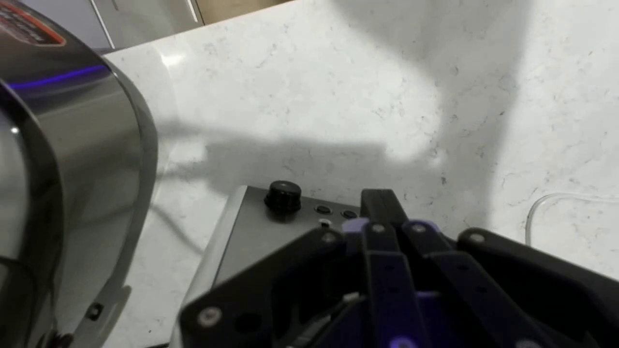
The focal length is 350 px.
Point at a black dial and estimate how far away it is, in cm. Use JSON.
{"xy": [283, 196], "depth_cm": 27.2}
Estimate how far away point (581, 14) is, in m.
0.286
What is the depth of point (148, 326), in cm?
38.4
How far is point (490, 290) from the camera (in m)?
0.088
